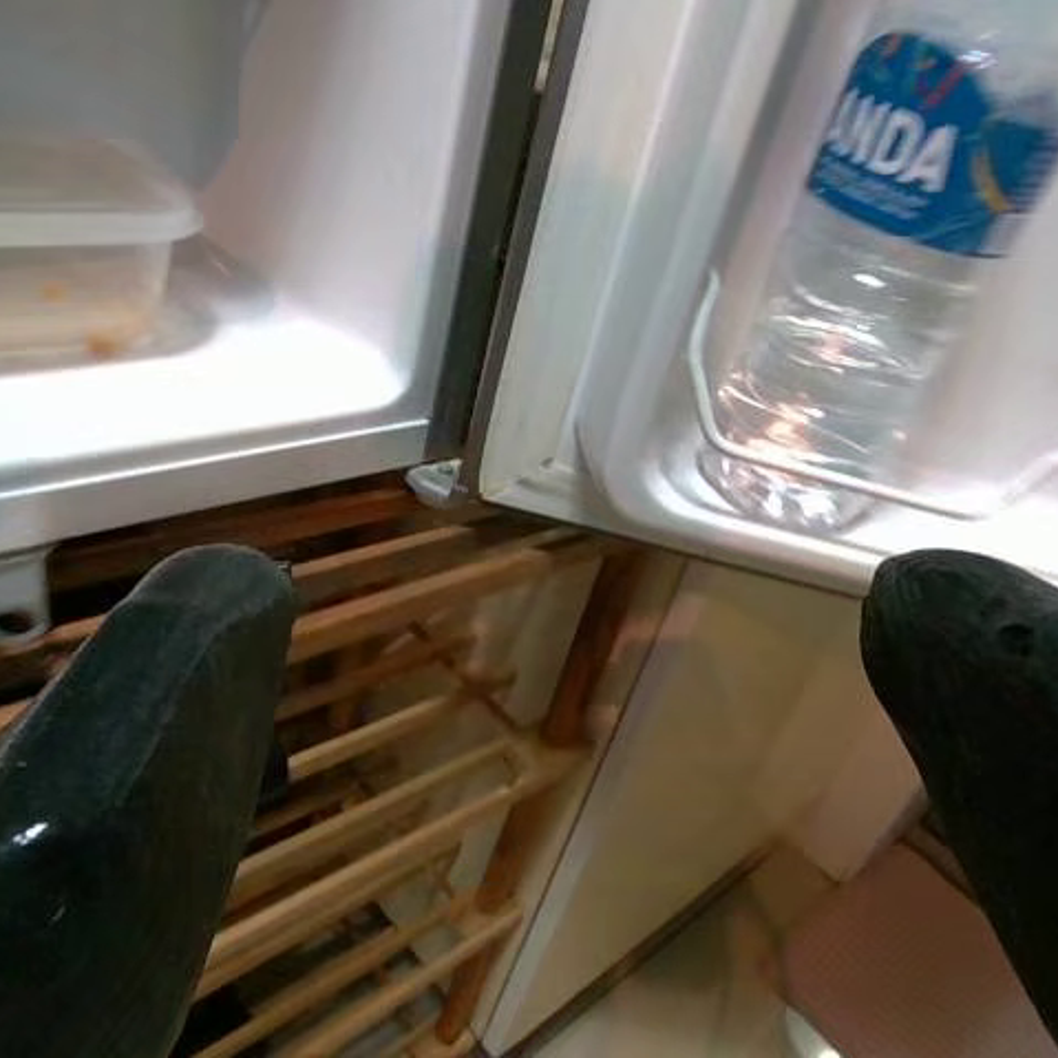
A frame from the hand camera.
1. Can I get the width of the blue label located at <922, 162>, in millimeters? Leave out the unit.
57
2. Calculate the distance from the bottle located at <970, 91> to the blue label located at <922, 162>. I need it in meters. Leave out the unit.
0.018
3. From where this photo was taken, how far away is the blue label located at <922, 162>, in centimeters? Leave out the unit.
22.9
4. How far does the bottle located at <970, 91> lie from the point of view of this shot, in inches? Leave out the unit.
8.6
